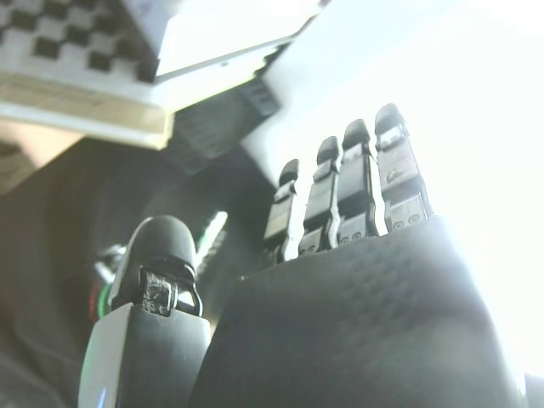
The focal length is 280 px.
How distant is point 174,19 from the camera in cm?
16.1

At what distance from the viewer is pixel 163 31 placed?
167mm
